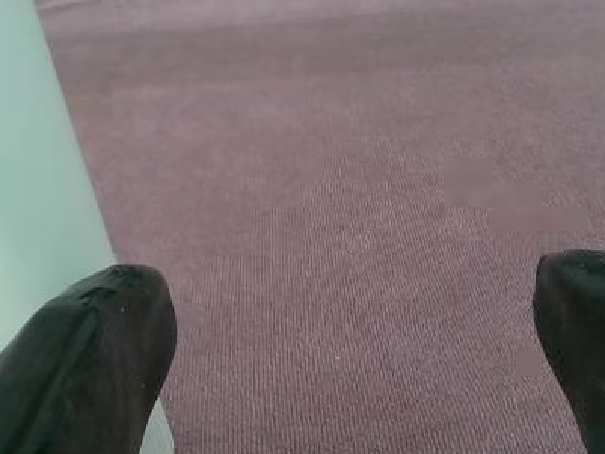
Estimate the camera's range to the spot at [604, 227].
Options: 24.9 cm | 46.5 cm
24.9 cm
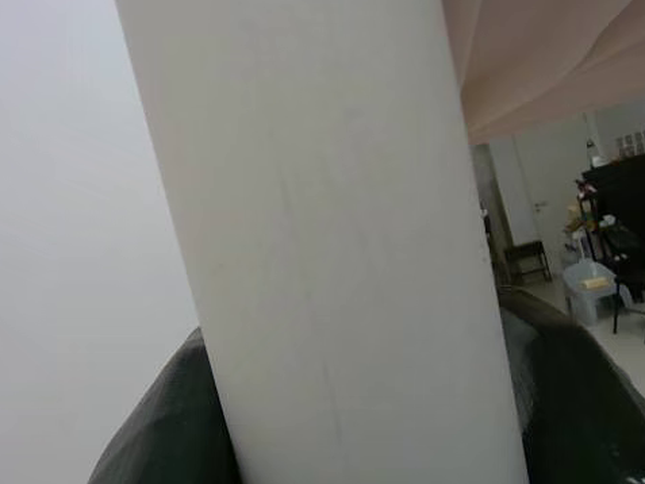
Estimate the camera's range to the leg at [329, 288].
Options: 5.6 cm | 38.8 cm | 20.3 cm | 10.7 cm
5.6 cm
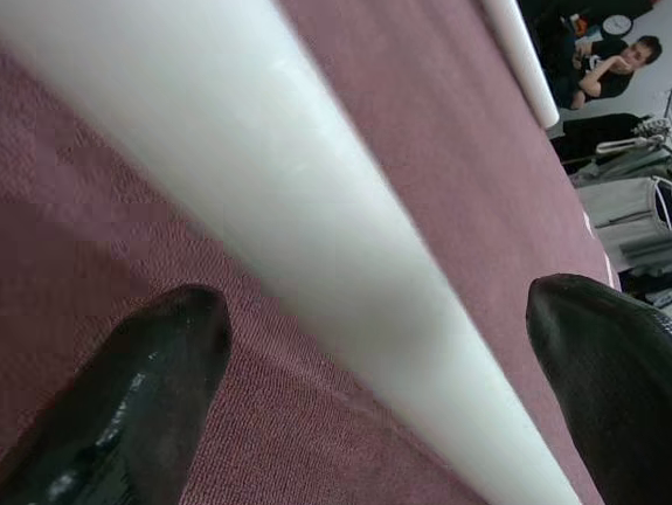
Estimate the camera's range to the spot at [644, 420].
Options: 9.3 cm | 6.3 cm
6.3 cm
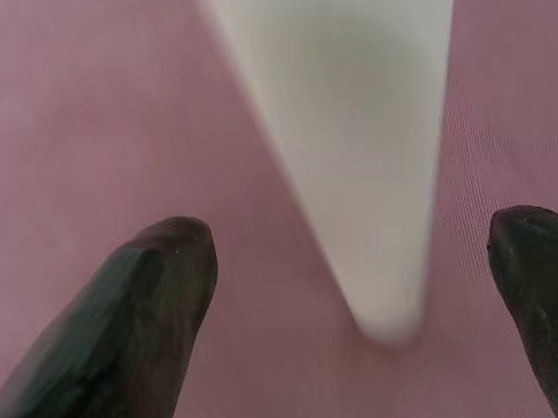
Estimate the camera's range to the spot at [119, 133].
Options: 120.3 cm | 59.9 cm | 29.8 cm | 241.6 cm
29.8 cm
